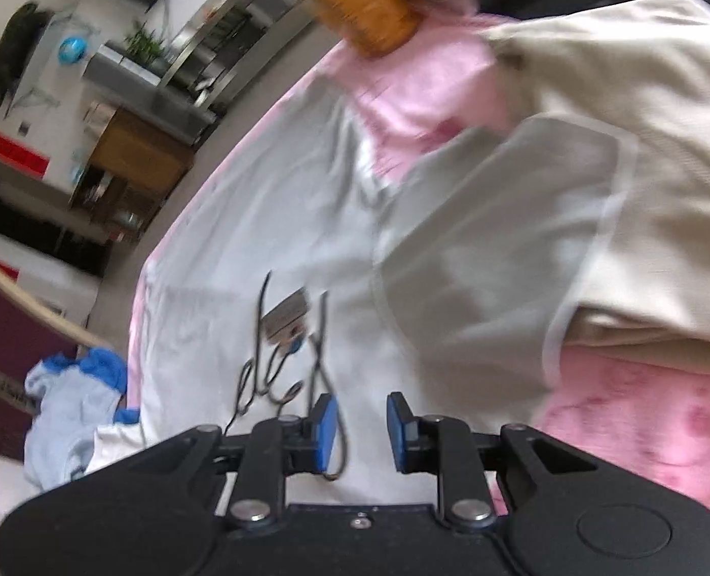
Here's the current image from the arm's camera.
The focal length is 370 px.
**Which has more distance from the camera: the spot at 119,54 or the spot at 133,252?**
the spot at 133,252

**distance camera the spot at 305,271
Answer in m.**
0.287 m

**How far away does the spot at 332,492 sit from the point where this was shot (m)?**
0.198 m

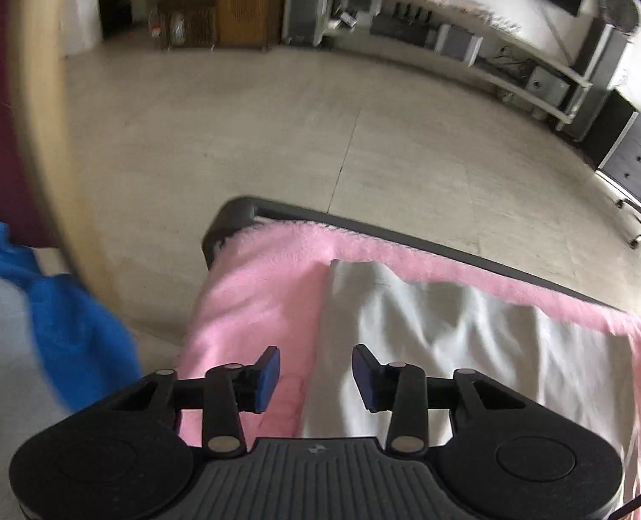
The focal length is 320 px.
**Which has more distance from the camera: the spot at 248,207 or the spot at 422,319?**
the spot at 248,207

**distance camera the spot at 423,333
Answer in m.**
0.226 m

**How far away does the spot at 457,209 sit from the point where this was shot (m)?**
0.910 m

